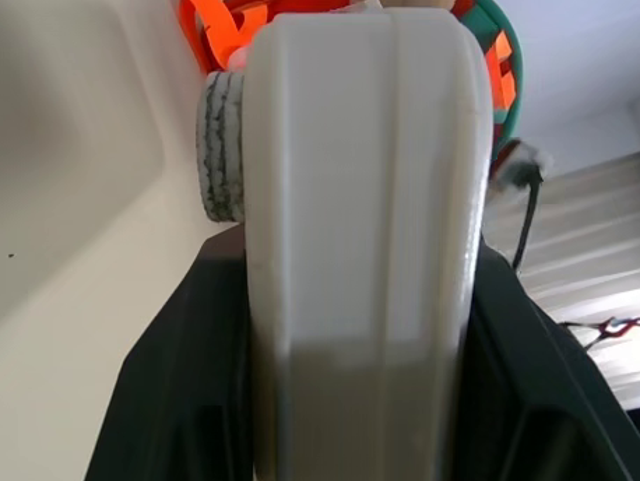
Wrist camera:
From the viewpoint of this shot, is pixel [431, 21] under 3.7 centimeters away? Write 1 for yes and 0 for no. 0
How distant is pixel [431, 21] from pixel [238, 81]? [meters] Around 0.024 meters.
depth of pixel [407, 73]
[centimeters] I'd estimate 6.4 centimeters.
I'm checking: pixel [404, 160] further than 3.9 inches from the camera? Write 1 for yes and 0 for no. 0
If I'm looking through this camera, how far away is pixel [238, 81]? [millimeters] 67 millimeters, roughly.
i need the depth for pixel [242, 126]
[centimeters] 6.5 centimeters or so.
